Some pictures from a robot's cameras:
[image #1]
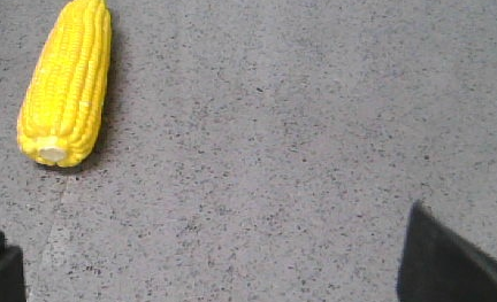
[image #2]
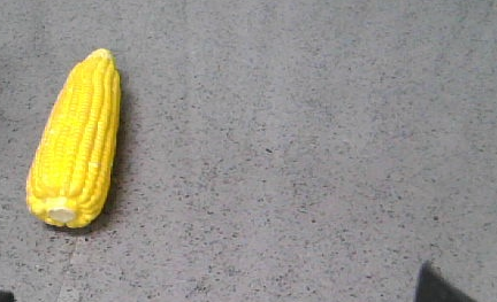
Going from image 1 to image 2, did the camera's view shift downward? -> no
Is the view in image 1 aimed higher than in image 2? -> no
